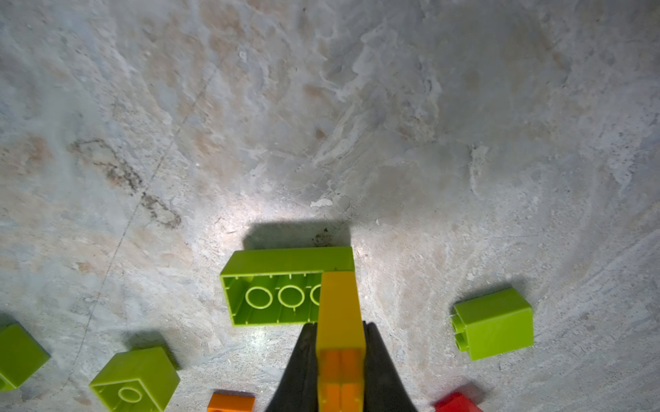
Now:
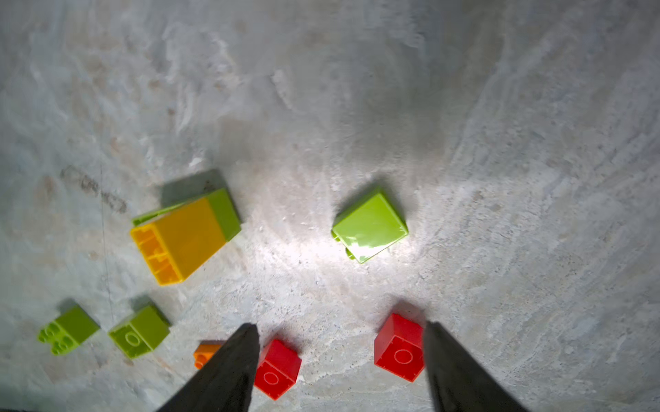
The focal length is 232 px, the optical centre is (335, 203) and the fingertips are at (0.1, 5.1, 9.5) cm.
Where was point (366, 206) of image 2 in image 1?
[511, 315]
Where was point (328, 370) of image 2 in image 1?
out of view
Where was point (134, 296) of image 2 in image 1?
[135, 329]
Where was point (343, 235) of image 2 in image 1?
[474, 336]
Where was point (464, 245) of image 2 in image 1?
[549, 350]
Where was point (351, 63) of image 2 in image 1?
[558, 171]
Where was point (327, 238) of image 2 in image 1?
[434, 319]
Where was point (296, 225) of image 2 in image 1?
[408, 300]
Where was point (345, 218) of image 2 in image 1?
[485, 319]
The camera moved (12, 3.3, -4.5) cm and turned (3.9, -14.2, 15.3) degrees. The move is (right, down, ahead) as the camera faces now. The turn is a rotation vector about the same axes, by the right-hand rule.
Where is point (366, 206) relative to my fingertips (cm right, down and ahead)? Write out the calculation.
In image 1: (511, 315)
Lens distortion: small
Without the rotation = (511, 315) rotated by (-3.9, 14.2, -15.3) degrees = (673, 295)
Parallax in x = 673 - 366 = 307 px
Pixels from centre = 673 - 335 = 338 px
Depth = (focal length × move right - pixels from centre × move ahead) / parallax = (232 × 12 - 338 × (-4.5)) / 307 = (2784 - (-1521)) / 307 = 4305 / 307 = 14.0 cm
Right of the camera = (x - centre x) × depth / focal length = (366 - 335) × 14.0 / 232 = 1.9 cm
Down from the camera = (y - centre y) × depth / focal length = (206 - 203) × 14.0 / 232 = 0.2 cm
Offset = (right, down, depth) - fingertips = (1.9, 0.2, 14.0) - (0.1, 5.1, 9.5) = (1.8, -4.9, 4.5) cm
Between the fingers? no
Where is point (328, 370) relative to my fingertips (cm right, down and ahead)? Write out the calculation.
In image 1: out of view, so can't triangulate
Depth by eye ≈ 21.3 cm
Right of the camera ≈ -0.7 cm
Down from the camera ≈ 14.4 cm
Offset = (right, down, depth) - fingertips = (-0.7, 14.4, 21.3) - (0.1, 5.1, 9.5) = (-0.8, 9.3, 11.8) cm
Between the fingers? no
